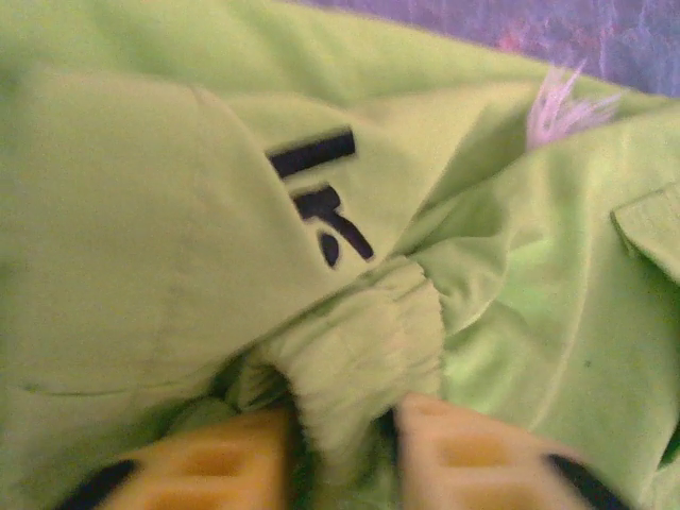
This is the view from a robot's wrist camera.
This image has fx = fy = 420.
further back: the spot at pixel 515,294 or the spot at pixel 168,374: the spot at pixel 515,294
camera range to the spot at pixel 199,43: 3.5 in
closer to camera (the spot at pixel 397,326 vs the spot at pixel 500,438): the spot at pixel 500,438
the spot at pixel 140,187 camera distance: 2.6 in
